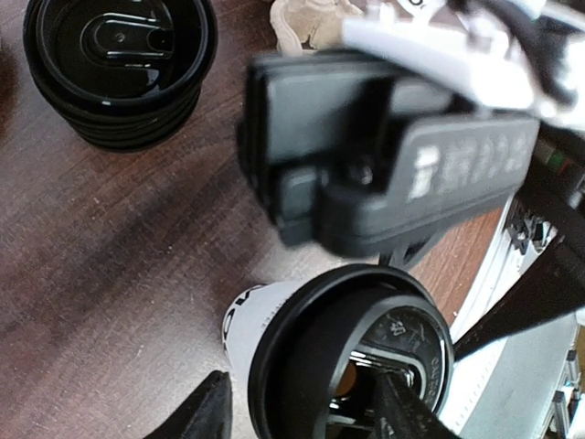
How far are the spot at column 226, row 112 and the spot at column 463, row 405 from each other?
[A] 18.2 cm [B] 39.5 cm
[B] 39.5 cm
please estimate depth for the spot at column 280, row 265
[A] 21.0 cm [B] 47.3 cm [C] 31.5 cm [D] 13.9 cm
[A] 21.0 cm
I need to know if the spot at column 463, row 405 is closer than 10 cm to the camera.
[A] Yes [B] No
[B] No
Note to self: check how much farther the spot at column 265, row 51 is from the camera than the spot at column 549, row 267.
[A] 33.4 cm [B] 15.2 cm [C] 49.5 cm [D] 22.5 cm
[B] 15.2 cm
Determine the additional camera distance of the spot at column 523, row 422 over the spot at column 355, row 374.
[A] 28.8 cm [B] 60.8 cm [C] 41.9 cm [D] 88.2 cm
[A] 28.8 cm
